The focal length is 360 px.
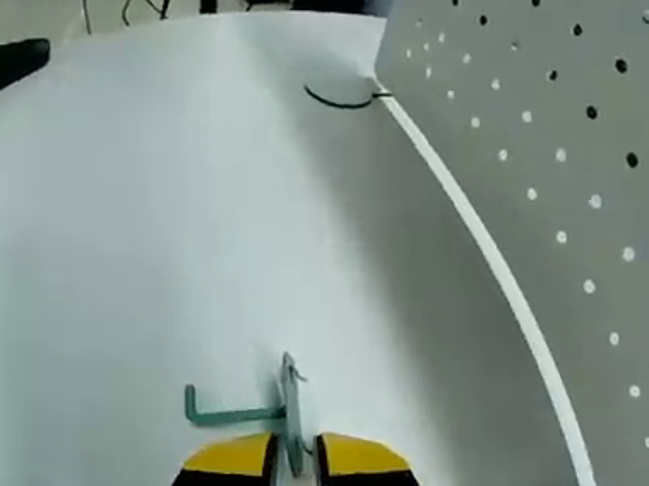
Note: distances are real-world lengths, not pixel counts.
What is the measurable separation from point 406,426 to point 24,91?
368mm

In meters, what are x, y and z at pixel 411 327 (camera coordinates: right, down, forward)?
(0.039, 0.037, 0.156)

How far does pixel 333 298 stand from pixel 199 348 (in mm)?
61

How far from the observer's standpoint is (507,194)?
0.168 meters

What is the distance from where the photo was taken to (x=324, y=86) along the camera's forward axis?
0.257 metres

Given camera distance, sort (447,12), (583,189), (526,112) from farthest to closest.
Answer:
1. (447,12)
2. (526,112)
3. (583,189)

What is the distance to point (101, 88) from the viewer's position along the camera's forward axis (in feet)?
0.728

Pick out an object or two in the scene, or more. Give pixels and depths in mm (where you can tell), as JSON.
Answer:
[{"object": "pegboard", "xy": [634, 153]}, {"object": "white table", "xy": [84, 219], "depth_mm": 155}, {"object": "green hook", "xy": [256, 414], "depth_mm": 120}]

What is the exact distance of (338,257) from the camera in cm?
17.0

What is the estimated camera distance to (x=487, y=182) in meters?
0.181

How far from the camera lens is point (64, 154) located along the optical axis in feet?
0.584

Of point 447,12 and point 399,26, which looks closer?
point 447,12

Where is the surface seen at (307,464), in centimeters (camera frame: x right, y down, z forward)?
(-0.5, 8.0, 11.4)

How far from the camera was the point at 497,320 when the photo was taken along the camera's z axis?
0.167 meters

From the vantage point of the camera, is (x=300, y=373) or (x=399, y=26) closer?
(x=300, y=373)

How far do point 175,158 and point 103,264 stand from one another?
75mm

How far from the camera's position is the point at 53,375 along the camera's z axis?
110mm

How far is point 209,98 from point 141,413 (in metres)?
0.202
